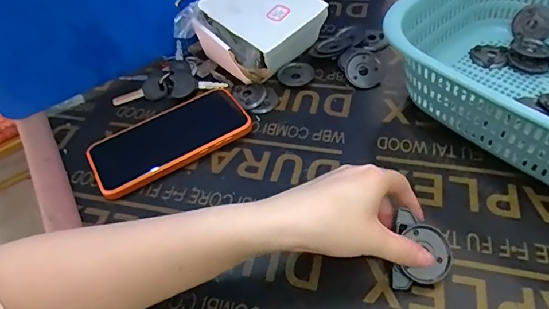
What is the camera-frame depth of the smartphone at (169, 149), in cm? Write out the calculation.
Edges: (93, 177), (241, 106)
Real span parallel to the image plane ≈ 17.3 cm
Span in the image = √((241 − 93)² + (177 − 106)²) = 164 px
Focal length ≈ 430 px
Depth = focal length × real span ÷ span in the image = 430 × 17.3 ÷ 164 = 45.4 cm
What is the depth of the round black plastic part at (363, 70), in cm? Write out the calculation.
Edges: (338, 65), (382, 65)
Real span parallel to the image plane ≈ 5.2 cm
Span in the image = 382 − 338 = 44 px
Depth = focal length × real span ÷ span in the image = 430 × 5.2 ÷ 44 = 50.8 cm
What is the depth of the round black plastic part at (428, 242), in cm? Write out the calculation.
Edges: (404, 208), (404, 291)
Real span parallel to the image plane ≈ 6.5 cm
Span in the image = 291 − 208 = 83 px
Depth = focal length × real span ÷ span in the image = 430 × 6.5 ÷ 83 = 33.7 cm
